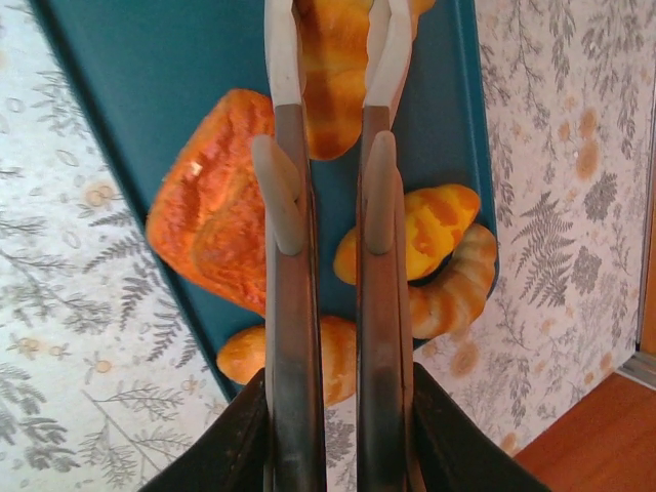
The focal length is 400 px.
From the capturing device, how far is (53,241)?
21.7 cm

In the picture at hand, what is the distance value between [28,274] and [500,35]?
37.5 cm

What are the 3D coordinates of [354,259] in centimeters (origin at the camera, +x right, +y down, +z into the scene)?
(1.7, 0.7, 28.0)

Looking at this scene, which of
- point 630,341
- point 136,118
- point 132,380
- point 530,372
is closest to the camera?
point 136,118

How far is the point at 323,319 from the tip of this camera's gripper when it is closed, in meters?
0.20

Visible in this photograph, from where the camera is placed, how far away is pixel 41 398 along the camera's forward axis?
0.769 feet

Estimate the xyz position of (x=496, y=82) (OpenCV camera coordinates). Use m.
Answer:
(0.142, -0.142, 0.336)

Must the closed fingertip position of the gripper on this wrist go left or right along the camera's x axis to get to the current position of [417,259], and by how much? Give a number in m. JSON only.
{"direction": "right", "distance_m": 0.061}

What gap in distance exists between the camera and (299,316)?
0.07 meters

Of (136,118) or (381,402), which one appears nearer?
(381,402)

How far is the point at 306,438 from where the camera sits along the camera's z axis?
0.07m

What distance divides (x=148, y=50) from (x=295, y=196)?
7.26 inches

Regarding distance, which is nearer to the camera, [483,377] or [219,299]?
[219,299]

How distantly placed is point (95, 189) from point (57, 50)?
6.9 cm

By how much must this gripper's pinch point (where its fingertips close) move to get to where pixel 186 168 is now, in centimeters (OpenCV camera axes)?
(-8.0, -7.6, 11.9)

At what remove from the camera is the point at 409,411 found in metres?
0.07

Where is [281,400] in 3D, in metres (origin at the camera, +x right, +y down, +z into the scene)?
(-0.008, 0.026, 0.070)

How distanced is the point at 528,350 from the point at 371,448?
46.4cm

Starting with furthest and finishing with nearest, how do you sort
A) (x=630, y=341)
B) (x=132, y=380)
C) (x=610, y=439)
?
(x=630, y=341) > (x=610, y=439) > (x=132, y=380)

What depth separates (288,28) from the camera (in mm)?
98

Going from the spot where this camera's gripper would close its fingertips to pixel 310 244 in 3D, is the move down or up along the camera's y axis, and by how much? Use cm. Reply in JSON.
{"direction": "up", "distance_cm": 3.3}

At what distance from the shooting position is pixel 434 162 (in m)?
0.32

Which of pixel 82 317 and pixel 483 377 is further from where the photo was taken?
pixel 483 377

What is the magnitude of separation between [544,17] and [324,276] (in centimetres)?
29.5

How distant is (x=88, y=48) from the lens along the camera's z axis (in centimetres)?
19.9

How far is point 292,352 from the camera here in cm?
7.3

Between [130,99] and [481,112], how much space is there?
0.839ft
